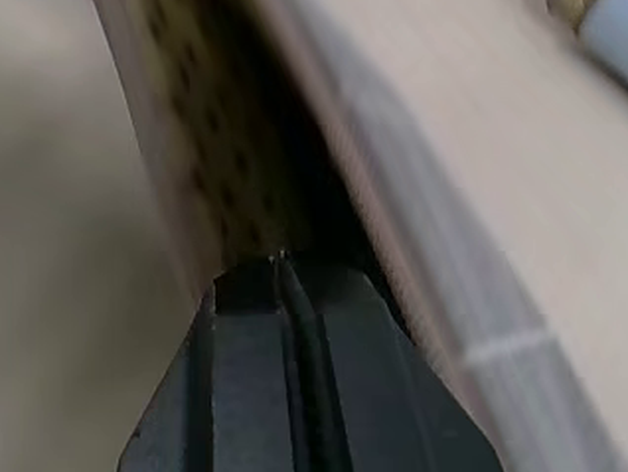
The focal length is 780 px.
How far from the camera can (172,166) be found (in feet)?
0.351

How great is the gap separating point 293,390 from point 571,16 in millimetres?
364

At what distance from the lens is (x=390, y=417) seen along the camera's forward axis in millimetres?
65

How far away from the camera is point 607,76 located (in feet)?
1.324

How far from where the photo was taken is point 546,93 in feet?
1.188

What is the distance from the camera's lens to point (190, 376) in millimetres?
69

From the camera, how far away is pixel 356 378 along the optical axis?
68 millimetres

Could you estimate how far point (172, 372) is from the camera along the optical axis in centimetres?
7.0

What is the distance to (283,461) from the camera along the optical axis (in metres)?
0.062

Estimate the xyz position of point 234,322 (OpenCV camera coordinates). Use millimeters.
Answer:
(-8, 8, 73)

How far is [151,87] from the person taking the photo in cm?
10.9

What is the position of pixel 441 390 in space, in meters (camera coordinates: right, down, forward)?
(0.011, 0.013, 0.069)

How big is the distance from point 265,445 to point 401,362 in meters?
0.015

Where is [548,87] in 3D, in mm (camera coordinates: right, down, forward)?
(106, -68, 366)
